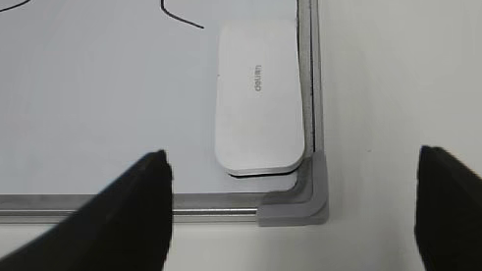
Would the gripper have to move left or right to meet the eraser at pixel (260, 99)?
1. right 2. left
2
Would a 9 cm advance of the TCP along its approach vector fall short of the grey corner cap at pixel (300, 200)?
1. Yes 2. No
1
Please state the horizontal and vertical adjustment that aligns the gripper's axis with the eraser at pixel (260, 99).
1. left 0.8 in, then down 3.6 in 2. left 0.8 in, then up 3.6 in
1
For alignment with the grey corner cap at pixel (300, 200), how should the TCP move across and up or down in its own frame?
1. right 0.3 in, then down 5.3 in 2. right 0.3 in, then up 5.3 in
1
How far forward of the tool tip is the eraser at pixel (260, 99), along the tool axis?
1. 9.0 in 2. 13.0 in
1
